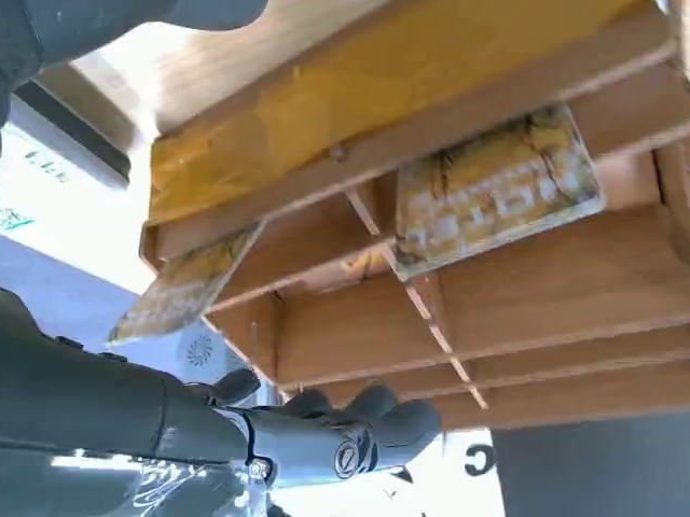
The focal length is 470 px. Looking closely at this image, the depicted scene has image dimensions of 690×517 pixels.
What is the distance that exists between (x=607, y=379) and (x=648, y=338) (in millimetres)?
33

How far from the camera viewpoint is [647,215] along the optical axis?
19.7 centimetres

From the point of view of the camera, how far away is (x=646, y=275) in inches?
7.31

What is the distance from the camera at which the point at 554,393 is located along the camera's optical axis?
0.228 metres

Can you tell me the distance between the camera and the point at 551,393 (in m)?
0.228

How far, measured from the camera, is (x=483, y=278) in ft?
0.715

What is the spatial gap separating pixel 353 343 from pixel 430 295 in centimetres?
5.7

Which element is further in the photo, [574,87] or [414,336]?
[414,336]

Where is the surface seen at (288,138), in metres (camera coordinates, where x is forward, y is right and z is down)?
(0.185, -0.023, -0.048)

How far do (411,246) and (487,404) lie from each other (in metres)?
0.144

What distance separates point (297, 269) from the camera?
0.643 ft

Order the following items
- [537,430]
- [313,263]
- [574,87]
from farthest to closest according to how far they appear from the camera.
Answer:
[537,430] → [313,263] → [574,87]

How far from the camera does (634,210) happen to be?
20.0cm

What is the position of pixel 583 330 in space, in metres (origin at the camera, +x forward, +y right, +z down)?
(0.187, 0.093, 0.028)

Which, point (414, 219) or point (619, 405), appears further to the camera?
point (619, 405)

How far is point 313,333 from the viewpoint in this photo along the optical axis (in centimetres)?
25.9

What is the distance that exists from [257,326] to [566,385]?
0.512ft
